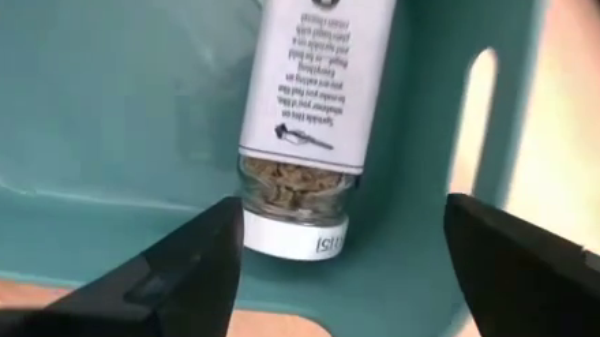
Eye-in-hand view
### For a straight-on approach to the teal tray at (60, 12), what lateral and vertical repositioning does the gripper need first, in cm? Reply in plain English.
10.8 cm to the left and 4.3 cm up, roughly.

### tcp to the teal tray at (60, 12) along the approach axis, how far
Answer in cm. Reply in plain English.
Something like 9.0 cm.

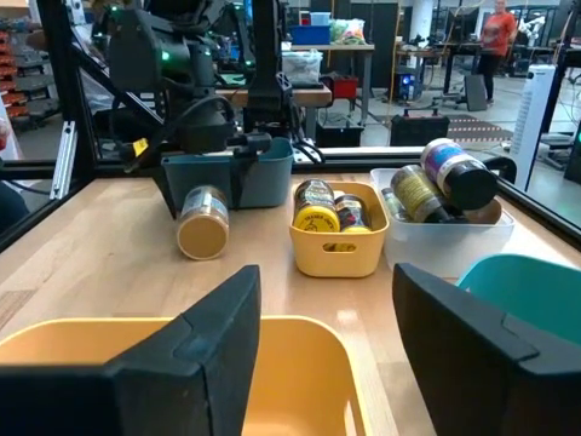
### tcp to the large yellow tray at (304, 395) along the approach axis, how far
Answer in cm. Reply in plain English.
Something like 10.7 cm.

